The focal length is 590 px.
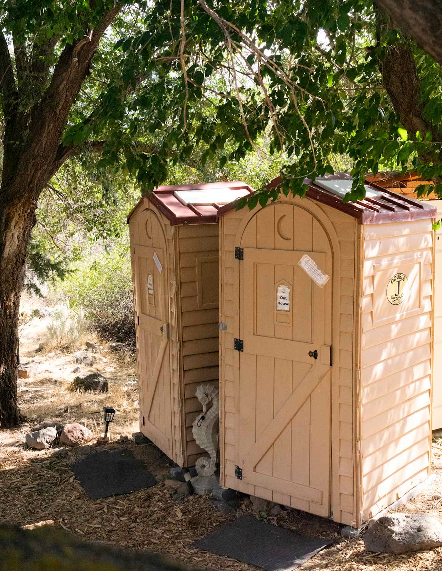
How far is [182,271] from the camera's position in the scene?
5.09 m

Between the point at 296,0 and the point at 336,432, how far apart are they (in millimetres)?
3043

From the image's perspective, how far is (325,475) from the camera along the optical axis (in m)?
4.18

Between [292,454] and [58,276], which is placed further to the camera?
[58,276]

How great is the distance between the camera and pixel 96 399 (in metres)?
8.07

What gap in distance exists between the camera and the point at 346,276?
397 cm

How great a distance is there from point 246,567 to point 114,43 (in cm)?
740

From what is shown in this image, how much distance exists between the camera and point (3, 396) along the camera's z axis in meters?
6.76

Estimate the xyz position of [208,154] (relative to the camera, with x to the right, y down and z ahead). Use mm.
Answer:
(-107, -1079, 4844)

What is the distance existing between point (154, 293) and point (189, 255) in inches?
26.6

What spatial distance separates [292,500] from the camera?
438cm

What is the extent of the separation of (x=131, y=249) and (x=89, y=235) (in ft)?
18.0

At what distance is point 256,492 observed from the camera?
4.64m

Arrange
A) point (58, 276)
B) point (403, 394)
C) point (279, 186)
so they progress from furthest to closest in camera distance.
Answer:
point (58, 276) > point (403, 394) > point (279, 186)

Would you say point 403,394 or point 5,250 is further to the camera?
point 5,250

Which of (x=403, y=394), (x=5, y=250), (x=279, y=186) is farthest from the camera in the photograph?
(x=5, y=250)

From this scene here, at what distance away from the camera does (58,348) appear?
36.0ft

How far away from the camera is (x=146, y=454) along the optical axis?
236 inches

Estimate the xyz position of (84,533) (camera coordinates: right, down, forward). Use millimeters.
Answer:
(-1040, 1887, 4457)

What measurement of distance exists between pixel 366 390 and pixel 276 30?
8.31 feet

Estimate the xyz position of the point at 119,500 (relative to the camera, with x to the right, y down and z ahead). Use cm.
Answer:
(-87, 185, 504)

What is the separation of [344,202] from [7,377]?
4.71 m

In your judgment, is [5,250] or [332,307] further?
[5,250]
